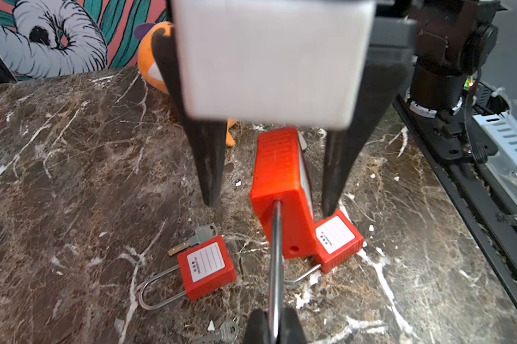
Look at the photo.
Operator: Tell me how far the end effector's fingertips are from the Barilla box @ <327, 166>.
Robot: I don't see any Barilla box in this image.
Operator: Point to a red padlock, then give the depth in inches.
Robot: <280, 188>, 4.7 inches
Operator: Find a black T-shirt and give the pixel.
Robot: I can't answer that: there isn't a black T-shirt in the photo.
